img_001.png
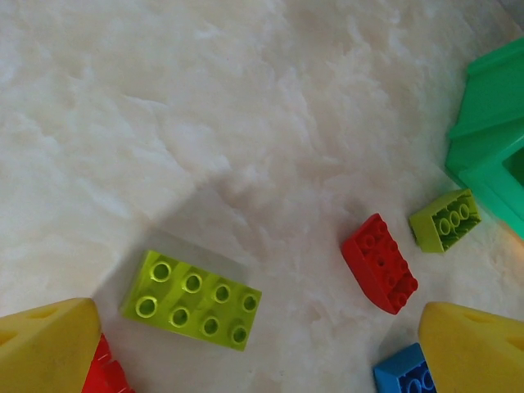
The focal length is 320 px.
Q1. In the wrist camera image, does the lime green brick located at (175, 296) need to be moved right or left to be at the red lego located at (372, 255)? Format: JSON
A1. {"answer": "right"}

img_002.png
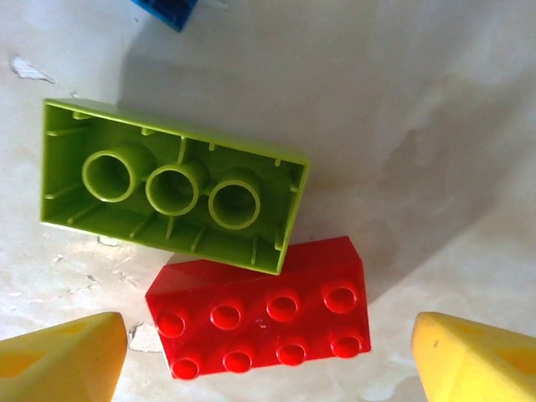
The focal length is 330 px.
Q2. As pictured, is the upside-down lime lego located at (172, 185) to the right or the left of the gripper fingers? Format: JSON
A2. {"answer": "left"}

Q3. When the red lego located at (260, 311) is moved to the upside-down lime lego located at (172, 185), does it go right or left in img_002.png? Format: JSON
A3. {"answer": "left"}

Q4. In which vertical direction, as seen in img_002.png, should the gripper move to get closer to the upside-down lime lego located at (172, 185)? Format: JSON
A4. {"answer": "up"}

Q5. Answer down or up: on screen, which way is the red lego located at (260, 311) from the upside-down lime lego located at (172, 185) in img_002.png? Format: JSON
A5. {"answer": "down"}

